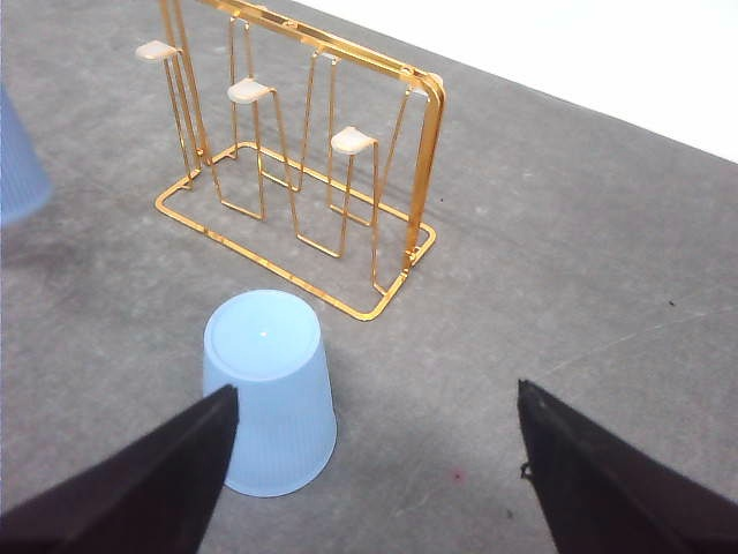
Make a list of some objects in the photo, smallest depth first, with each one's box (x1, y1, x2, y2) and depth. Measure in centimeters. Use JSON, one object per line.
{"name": "light blue cup", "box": [203, 290, 337, 497], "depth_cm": 25.7}
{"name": "light blue cup", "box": [0, 85, 52, 226], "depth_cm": 34.4}
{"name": "gold metal cup rack", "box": [136, 0, 444, 321], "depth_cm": 52.7}

